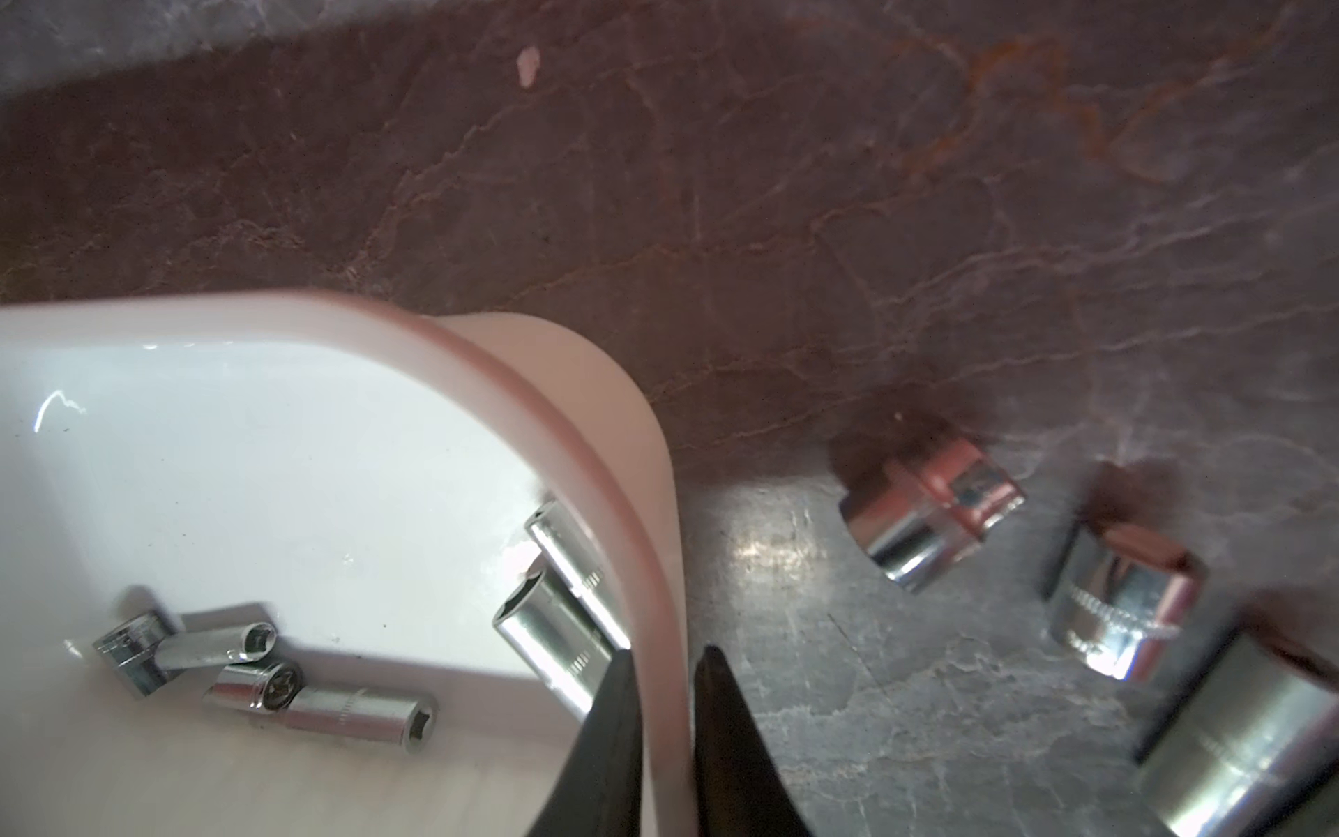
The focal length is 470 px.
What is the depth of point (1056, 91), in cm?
8.8
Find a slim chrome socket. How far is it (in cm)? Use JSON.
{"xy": [546, 527], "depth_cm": 12.4}
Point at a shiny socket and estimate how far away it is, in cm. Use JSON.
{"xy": [546, 626], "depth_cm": 12.7}
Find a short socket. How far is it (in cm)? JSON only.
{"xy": [1132, 579], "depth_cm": 9.4}
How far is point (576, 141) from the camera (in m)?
0.107
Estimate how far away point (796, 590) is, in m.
0.129
